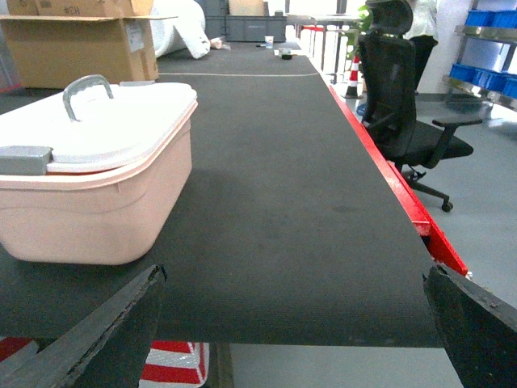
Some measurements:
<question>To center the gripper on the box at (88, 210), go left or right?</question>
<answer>Pretty sure it's left.</answer>
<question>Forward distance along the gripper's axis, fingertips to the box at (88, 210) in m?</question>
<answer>0.212m along the approach axis.</answer>
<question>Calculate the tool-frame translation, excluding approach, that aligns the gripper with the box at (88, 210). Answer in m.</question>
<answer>Go 0.200m left and 0.112m down.</answer>
